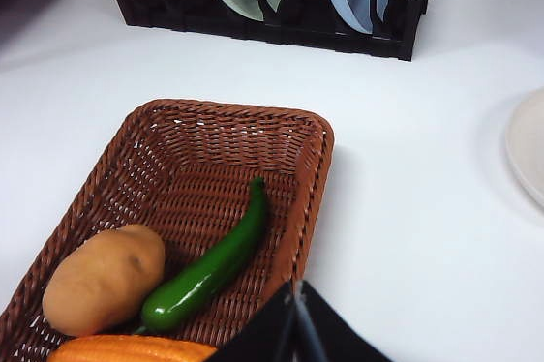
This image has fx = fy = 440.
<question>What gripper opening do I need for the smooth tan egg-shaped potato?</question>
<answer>6.1 cm.</answer>
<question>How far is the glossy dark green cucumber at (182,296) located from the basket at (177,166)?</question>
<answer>16.6 cm.</answer>
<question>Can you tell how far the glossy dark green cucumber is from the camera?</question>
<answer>31.7 cm.</answer>
